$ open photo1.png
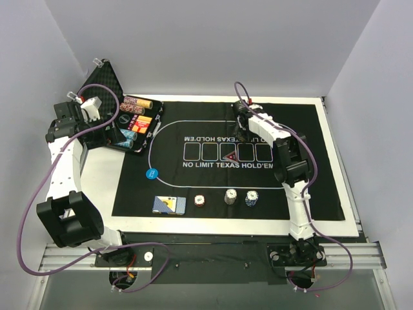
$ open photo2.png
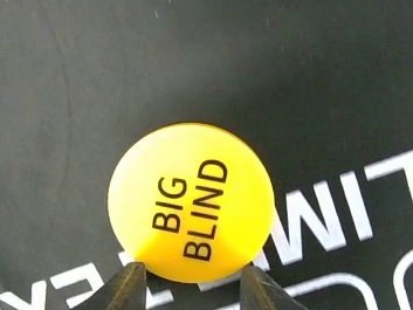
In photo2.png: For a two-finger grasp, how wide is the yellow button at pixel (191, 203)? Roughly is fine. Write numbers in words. five centimetres
